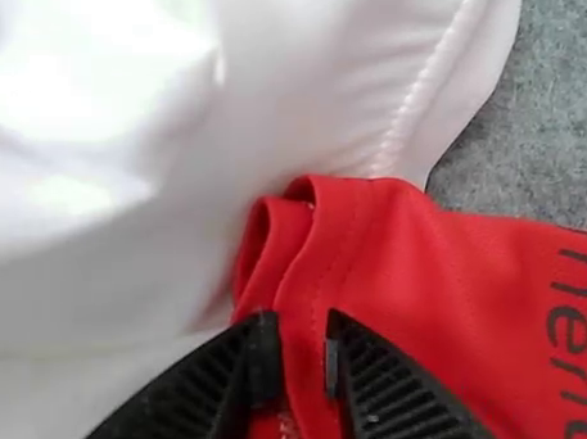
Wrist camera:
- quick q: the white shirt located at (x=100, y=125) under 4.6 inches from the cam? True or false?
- true
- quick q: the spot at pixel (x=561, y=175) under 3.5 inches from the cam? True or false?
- false
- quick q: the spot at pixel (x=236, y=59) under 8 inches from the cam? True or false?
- true
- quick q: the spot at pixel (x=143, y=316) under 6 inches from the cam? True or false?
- true
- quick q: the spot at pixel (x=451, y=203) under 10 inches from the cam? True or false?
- true
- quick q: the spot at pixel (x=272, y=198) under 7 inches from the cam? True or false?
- true
